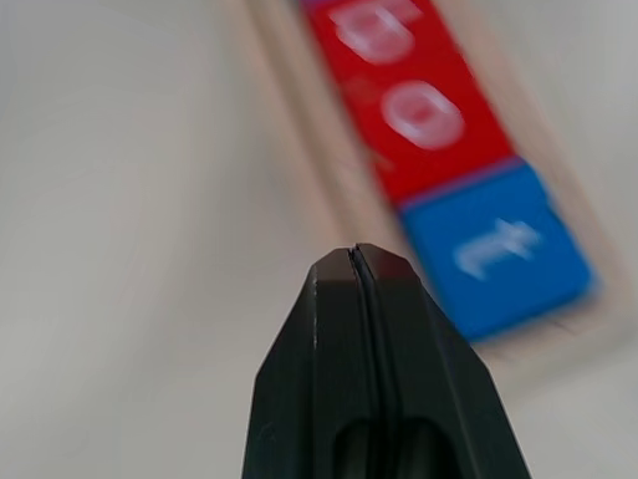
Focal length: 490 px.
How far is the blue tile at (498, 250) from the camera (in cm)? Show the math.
True size ≈ 3.0 cm
Opposite edges: (468, 187), (530, 317)
Apparent size = √((530 - 468)² + (317 - 187)²) = 144 px
Distance from the camera = focal length · true size / apparent size = 490 · 3.0 / 144 = 10.2 cm
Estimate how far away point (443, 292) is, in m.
0.098
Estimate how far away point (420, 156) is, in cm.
11.0
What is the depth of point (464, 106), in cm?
11.3
